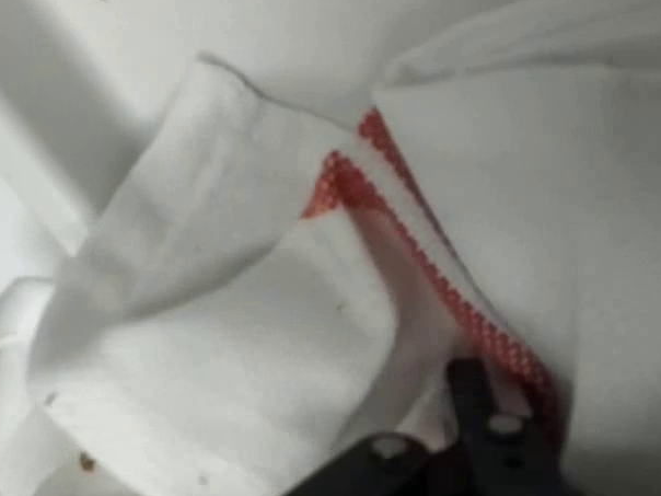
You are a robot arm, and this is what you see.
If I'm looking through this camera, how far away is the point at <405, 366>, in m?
0.152 metres
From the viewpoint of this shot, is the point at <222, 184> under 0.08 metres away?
no
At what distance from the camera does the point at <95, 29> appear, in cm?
17.2 centimetres
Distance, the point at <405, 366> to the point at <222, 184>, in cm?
5.6 centimetres
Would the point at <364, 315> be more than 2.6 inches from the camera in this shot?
yes
